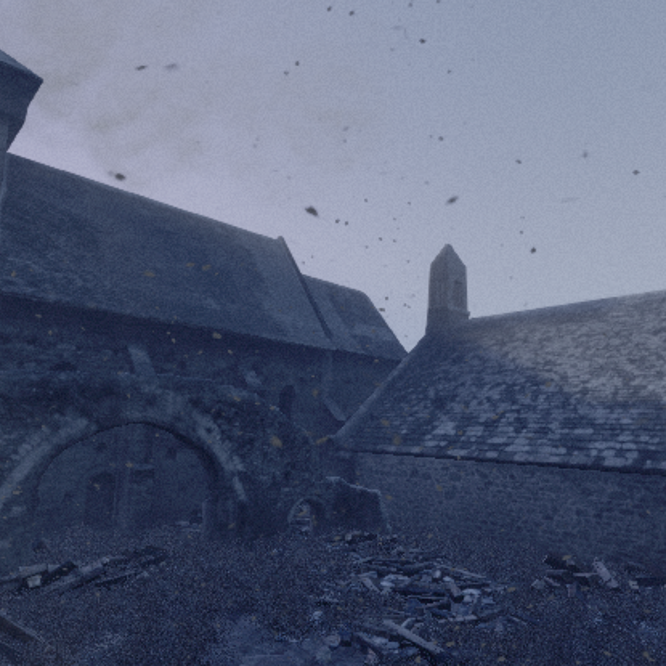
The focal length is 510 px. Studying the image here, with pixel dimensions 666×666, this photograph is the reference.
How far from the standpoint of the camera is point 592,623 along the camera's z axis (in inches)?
342

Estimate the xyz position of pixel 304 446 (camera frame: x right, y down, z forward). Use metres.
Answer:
(-0.89, 3.68, 16.20)

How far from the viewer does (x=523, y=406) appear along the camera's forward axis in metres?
17.0

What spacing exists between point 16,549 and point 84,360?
665cm

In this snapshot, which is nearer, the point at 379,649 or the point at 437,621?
the point at 379,649

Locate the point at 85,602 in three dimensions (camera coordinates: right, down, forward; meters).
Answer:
(-4.62, 5.09, 9.56)

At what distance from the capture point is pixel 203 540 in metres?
14.4

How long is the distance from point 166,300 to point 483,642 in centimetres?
1553

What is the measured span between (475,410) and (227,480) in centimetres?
914

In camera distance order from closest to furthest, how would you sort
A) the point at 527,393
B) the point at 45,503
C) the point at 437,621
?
the point at 437,621 < the point at 45,503 < the point at 527,393

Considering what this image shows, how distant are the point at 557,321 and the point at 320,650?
1697cm

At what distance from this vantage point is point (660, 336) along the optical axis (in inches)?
656

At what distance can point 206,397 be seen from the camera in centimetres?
1450

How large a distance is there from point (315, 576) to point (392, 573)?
8.15 ft

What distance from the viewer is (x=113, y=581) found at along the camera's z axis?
10.4 m

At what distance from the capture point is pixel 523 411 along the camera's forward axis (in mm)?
16821

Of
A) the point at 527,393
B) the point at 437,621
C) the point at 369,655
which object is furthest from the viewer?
the point at 527,393

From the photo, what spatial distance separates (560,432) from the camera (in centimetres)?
1509

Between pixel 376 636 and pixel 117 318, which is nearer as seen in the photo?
pixel 376 636

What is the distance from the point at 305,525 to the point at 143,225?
538 inches

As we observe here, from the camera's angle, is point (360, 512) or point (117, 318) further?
point (117, 318)

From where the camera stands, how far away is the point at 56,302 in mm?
15868

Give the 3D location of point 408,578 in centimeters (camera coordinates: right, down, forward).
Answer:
(184, 597, 1197)
